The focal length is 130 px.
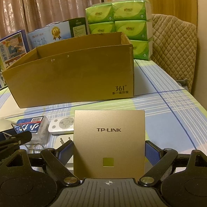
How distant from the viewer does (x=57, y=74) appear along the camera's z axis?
0.27 m

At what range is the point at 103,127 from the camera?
0.442 feet

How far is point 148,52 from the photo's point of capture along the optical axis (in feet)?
1.50

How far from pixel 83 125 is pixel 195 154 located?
109mm

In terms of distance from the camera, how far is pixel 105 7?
41.9 centimetres

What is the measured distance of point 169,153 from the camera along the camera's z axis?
79 mm

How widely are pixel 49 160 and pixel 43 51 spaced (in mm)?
468

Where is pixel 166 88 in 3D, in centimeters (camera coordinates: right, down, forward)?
(16.8, -4.3, 32.2)

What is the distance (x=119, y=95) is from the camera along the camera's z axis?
0.990ft

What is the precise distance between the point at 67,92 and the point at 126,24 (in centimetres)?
34.8

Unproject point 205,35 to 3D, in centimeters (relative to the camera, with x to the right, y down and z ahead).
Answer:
(62.1, -43.8, 53.8)

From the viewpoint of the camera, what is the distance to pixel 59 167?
67 millimetres

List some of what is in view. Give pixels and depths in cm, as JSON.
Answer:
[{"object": "quilted chair", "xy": [174, 47], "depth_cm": 61.4}, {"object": "checked tablecloth", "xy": [179, 116], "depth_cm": 23.6}]

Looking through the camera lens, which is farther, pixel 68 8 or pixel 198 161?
pixel 68 8

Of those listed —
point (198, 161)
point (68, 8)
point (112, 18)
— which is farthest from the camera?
point (68, 8)

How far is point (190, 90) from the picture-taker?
742 millimetres

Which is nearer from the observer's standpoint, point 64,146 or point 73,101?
point 64,146

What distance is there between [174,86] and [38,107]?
376 mm
